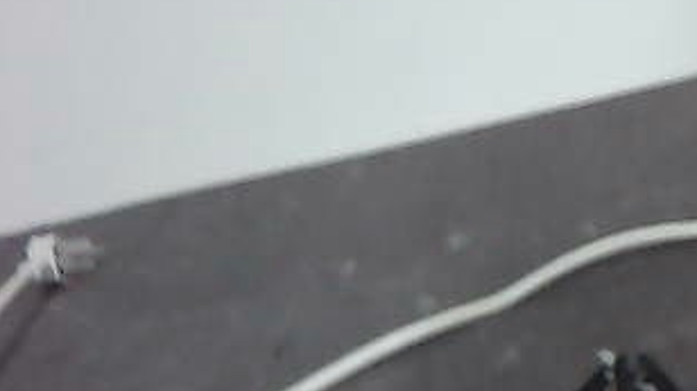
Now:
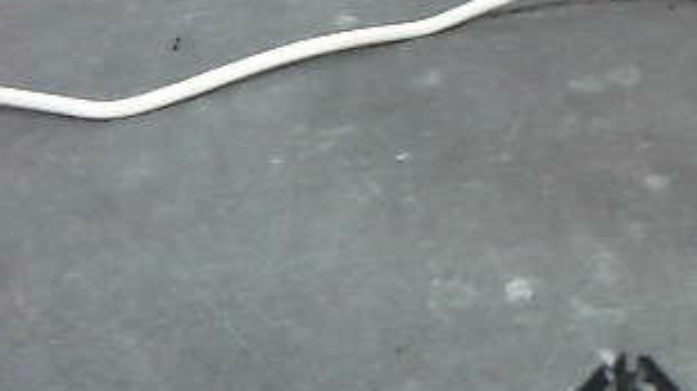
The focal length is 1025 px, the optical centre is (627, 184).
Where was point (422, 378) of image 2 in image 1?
out of view
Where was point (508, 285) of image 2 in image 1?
out of view
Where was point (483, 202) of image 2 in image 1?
out of view
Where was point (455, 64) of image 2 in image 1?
[531, 337]
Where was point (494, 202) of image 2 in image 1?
out of view
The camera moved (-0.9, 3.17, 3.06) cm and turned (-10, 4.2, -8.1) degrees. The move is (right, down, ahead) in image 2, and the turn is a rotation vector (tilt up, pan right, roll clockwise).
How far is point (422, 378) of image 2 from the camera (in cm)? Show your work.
Same point in image 1: out of view, so can't triangulate
Depth by eye: about 29.5 cm
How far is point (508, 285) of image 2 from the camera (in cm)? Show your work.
Same point in image 1: out of view, so can't triangulate
Depth by eye: about 32.8 cm
